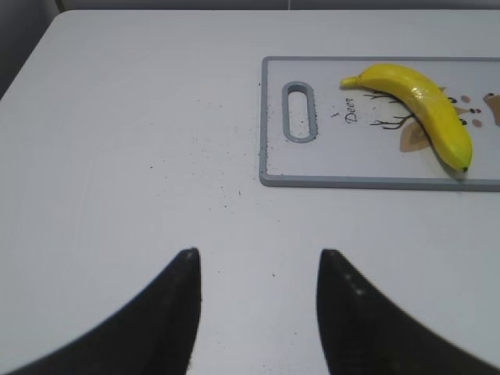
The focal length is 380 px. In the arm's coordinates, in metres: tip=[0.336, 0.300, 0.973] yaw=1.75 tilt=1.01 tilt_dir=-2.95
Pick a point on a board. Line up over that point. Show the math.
Board: pixel (359, 168)
Where the gripper would land: below the image
Offset right in the image ≈ 0.106 m
Offset up in the image ≈ 0.209 m
Image right, in the arm's axes = (cos(yaw), sin(yaw)) = (cos(1.75), sin(1.75)) = (-0.178, 0.984)
Image up, in the arm's axes = (-sin(yaw), cos(yaw)) = (-0.984, -0.178)
Move = offset right × image right + offset up × image up = 0.106 × (-0.178, 0.984) + 0.209 × (-0.984, -0.178) = (-0.225, 0.067) m
New position = tip + move = (0.336, 0.300) + (-0.225, 0.067) = (0.111, 0.367) m
Distance to move = √((-0.225)² + 0.067²) = 0.235 m
Lined up already (within 0.02 m)? 0.235 ≥ 0.02, so no
